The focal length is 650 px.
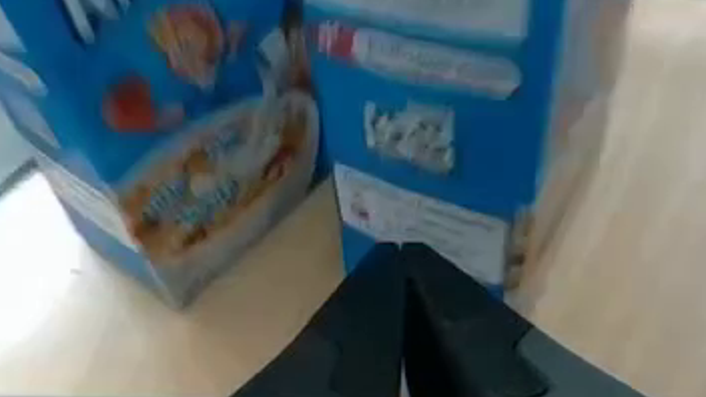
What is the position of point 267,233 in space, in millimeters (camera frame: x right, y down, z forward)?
(-22, 9, 169)

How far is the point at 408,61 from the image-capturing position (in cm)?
9.9

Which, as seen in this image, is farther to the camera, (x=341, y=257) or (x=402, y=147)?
(x=341, y=257)

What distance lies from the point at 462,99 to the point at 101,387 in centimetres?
10.1

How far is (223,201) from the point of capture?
0.487 feet

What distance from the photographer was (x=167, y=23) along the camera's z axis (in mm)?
118

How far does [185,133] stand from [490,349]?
3.28 inches

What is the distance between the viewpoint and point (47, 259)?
0.17 metres

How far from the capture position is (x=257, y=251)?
16.5 cm

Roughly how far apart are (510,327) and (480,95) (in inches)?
1.46

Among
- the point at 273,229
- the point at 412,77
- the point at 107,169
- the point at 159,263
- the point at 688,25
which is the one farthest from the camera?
the point at 688,25

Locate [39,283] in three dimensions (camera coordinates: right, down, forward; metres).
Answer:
(-0.080, 0.022, 0.165)

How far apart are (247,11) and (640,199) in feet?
0.35

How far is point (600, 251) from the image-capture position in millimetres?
155

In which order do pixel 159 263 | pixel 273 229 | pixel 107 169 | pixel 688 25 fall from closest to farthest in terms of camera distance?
pixel 107 169, pixel 159 263, pixel 273 229, pixel 688 25

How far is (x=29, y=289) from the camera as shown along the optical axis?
0.16m

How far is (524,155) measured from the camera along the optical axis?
0.10 meters

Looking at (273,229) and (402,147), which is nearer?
(402,147)

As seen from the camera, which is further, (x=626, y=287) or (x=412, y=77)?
(x=626, y=287)

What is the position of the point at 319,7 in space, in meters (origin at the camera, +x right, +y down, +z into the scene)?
(-0.005, -0.030, 0.101)

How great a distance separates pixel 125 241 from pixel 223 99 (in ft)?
0.13

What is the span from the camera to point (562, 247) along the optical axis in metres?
0.16

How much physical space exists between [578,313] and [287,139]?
7.7cm
